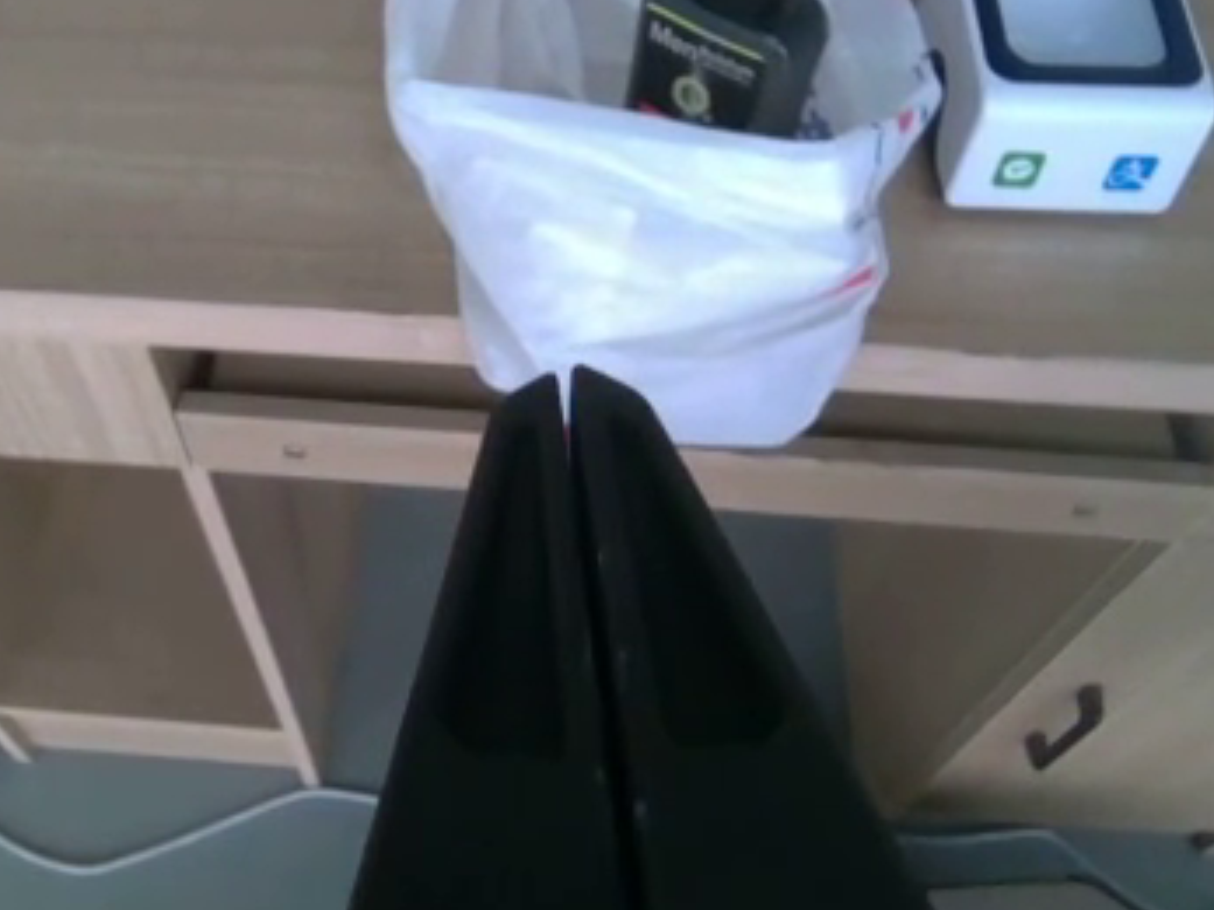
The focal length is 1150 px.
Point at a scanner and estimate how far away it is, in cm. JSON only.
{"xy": [1072, 68], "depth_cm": 42.7}
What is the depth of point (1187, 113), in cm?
41.9
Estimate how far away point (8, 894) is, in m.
0.98
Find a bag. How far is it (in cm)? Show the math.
Pixel: (627, 267)
Endpoints: (393, 129), (925, 129)
Span in the image = 925 − 393 = 532 px
Actual span ≈ 17.2 cm
Depth = focal length × actual span ÷ span in the image = 1150 × 17.2 ÷ 532 = 37.2 cm
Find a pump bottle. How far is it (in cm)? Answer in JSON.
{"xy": [722, 22], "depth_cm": 37.7}
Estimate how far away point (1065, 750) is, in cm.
71.5
